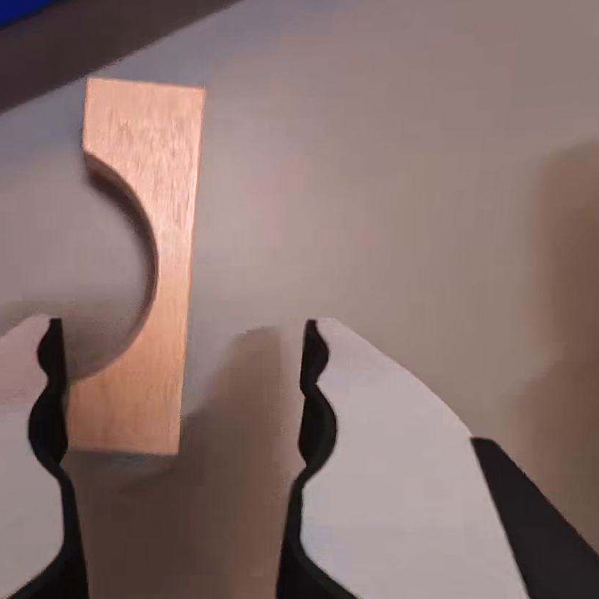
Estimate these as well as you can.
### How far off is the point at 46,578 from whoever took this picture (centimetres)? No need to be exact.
6 cm.

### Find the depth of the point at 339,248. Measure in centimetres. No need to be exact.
19 cm.

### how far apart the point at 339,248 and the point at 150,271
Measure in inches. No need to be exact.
2 in.

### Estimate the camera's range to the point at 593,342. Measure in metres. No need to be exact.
0.21 m.

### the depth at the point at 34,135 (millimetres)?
160 mm.

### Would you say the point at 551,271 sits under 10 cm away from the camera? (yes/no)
No.

